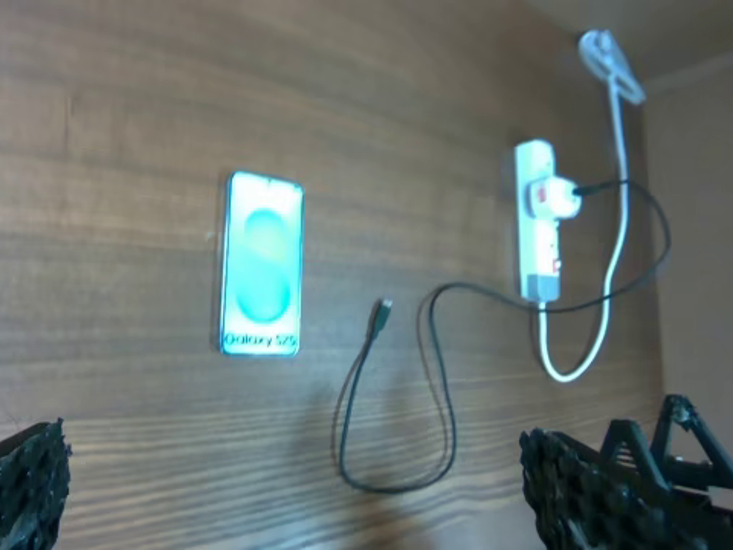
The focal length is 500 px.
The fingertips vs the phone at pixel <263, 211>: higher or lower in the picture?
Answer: The fingertips are lower in the picture.
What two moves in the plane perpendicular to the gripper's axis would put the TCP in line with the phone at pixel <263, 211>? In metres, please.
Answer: It's 0.035 metres left and 0.059 metres down in the gripper's frame.
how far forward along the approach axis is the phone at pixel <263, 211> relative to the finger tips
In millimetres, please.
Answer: Roughly 316 millimetres.
